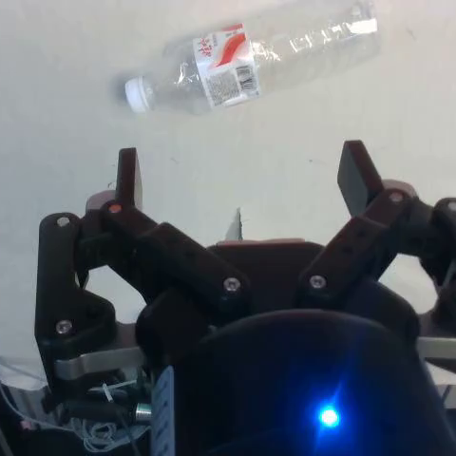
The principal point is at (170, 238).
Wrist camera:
(1) In the camera's frame, with x right, y down, z forward, what is the (x, y, z) position of the label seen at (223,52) in mm?
Solution: [46, -159, 496]
(2) Provide the 3D position vector of the bottle in the camera's frame, axes x right, y down, z forward, in mm.
Solution: [109, -165, 487]
